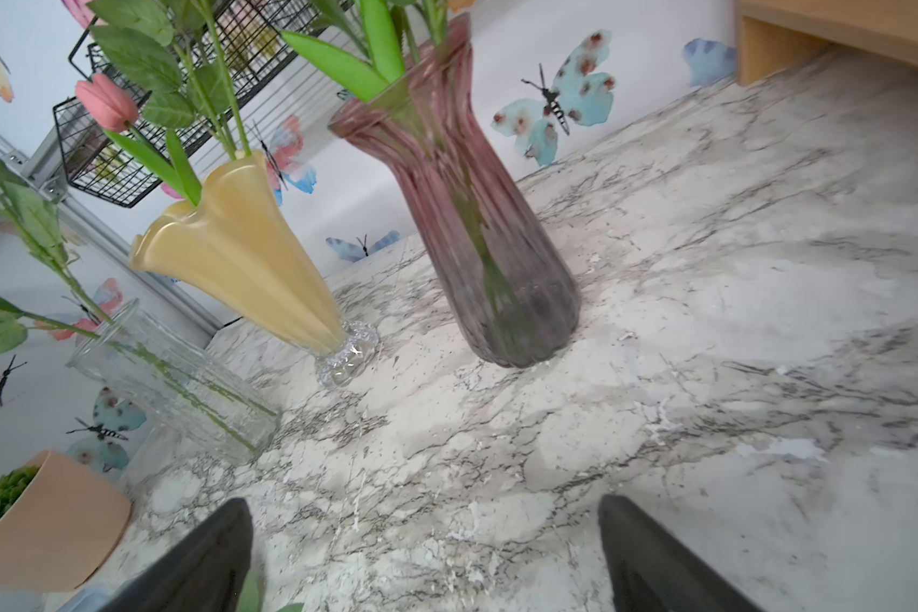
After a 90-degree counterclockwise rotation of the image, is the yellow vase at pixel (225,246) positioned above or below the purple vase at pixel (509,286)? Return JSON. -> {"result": "below"}
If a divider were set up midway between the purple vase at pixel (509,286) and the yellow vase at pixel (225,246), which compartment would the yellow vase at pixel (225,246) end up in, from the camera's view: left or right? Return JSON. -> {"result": "left"}
